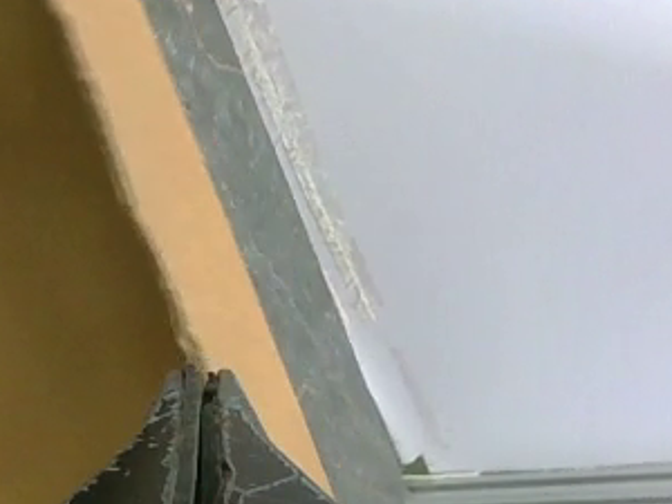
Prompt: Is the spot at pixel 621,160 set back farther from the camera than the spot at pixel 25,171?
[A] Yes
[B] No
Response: A

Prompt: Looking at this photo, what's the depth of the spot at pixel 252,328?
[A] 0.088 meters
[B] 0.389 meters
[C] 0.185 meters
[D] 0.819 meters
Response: C

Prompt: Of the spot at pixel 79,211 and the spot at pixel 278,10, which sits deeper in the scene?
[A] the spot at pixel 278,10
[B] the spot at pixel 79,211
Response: A

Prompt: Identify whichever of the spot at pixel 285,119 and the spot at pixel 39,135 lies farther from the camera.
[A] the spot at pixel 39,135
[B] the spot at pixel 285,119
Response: B

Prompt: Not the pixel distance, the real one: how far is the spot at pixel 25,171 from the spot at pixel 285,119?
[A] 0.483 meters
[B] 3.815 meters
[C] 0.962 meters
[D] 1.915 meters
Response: A

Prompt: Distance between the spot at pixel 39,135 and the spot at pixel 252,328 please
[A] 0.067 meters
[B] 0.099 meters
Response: A

